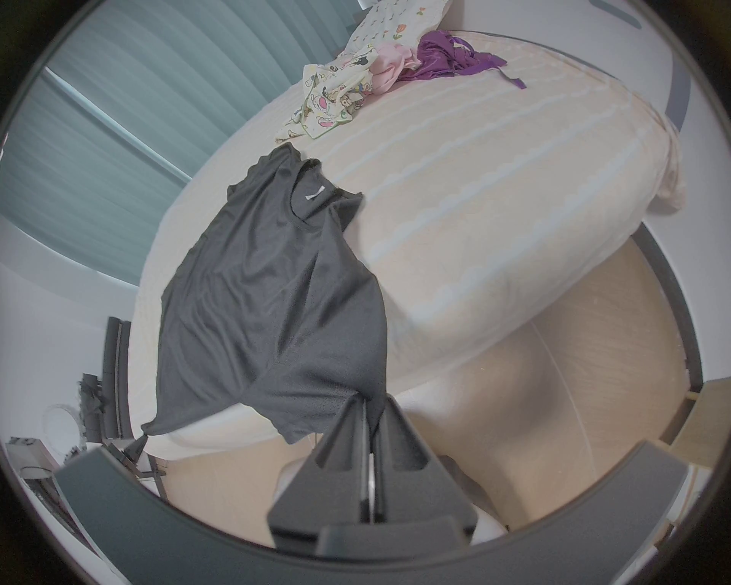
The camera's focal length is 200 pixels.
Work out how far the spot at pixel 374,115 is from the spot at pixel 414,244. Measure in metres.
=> 0.31 m
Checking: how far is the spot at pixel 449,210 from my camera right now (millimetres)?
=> 182 mm
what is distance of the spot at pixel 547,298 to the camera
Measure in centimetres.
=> 15 cm
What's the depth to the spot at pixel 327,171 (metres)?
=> 0.28 m
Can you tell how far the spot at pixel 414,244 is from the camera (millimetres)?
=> 186 mm
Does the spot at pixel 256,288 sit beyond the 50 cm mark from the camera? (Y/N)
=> N
